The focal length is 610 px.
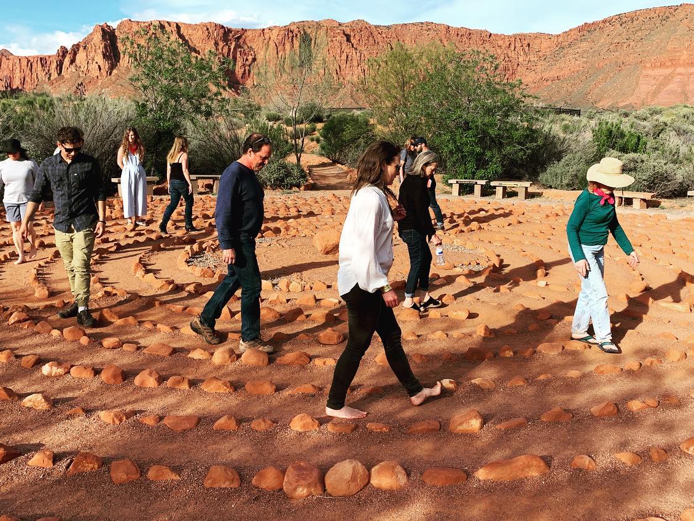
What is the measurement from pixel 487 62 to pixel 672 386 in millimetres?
16726

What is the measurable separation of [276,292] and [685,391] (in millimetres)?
4122

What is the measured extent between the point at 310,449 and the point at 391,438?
1.53ft

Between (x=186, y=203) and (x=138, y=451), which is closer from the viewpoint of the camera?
(x=138, y=451)

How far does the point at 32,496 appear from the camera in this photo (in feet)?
9.50

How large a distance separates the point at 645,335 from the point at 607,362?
34.5 inches

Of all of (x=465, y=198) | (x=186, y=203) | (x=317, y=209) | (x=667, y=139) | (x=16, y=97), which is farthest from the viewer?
(x=16, y=97)

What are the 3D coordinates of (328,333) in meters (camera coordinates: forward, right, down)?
(5.25, -0.15, 0.62)

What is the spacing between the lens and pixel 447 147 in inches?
699

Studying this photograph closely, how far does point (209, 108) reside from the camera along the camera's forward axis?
68.1 ft

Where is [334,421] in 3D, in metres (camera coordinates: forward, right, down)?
(3.66, -0.07, 0.96)

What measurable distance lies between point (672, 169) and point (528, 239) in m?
8.79

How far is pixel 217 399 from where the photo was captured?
4.02 metres

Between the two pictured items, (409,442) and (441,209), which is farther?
(441,209)

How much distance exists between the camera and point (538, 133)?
19.4 metres

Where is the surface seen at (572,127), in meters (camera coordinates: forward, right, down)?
(26.67, 10.03, -5.91)

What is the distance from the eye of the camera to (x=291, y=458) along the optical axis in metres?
3.27

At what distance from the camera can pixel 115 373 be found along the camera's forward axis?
4275 millimetres

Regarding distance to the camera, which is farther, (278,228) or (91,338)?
(278,228)

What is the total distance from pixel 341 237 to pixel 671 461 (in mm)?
2083

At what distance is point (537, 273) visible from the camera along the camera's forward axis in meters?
7.54

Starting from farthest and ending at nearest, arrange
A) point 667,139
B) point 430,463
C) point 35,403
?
point 667,139
point 35,403
point 430,463

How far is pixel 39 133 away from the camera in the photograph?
1684 cm
